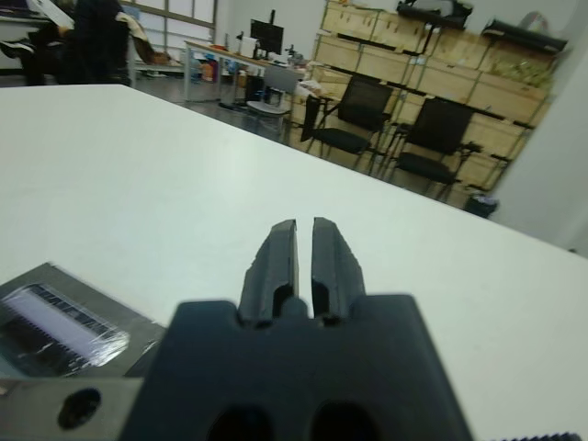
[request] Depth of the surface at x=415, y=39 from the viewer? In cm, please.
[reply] 254.3 centimetres
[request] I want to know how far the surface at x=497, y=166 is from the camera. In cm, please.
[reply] 245.6 centimetres
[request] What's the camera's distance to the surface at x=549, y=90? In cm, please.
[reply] 217.3 centimetres
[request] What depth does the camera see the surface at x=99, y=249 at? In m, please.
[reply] 0.254 metres
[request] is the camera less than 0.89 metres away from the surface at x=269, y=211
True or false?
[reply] True
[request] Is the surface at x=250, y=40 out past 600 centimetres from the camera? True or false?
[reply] False
